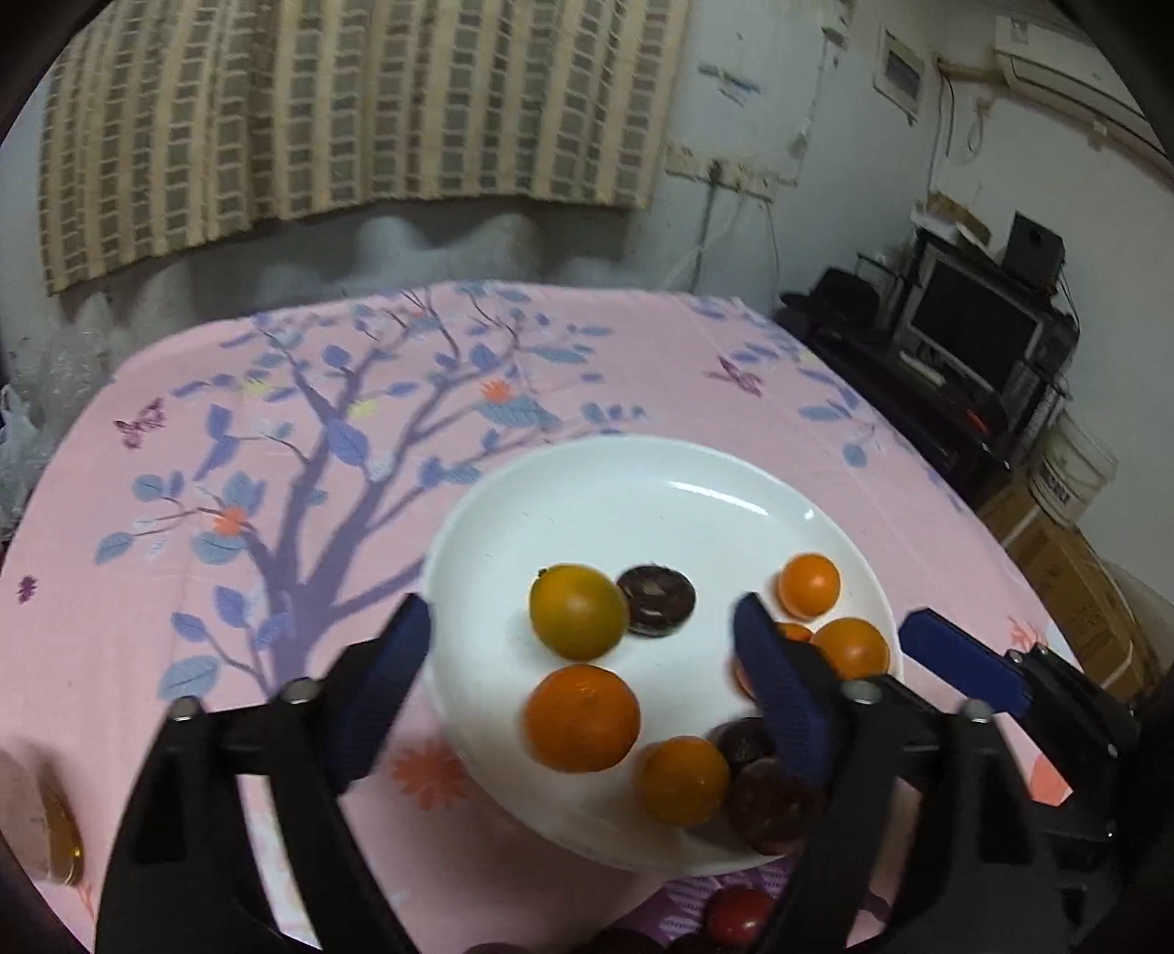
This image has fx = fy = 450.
Input: Pick the farther one: the white oval plate at column 609, row 505 or the dark cherry at column 772, row 809.
Output: The white oval plate
Input: The white oval plate at column 609, row 505 and the round yellow fruit at column 577, row 604: distance? A rough figure will do.
Output: Roughly 4 in
Input: Find the distance between the round yellow fruit at column 577, row 604 and the camera. A rough figure will do.
Output: Roughly 7 in
Input: Would a ruler show the round yellow fruit at column 577, row 604 as wider than 4.2 in? True or false?
Output: False
